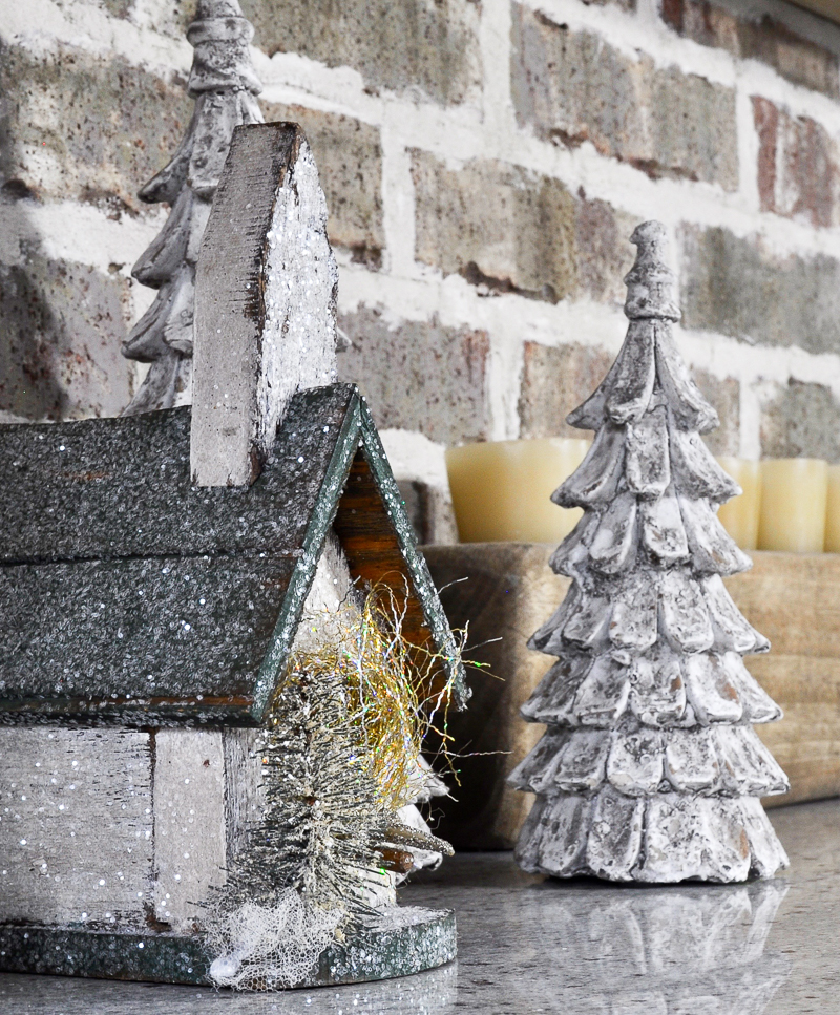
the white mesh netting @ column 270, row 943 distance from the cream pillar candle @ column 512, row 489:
14 inches
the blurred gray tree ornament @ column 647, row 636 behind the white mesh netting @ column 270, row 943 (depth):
6 inches
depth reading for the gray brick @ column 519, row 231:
47 inches
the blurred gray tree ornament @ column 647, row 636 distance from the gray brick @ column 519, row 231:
14 inches
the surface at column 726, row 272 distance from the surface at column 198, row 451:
25 inches
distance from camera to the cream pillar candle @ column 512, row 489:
41 inches
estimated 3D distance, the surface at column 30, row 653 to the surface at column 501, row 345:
19 inches
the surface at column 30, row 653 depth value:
29 inches
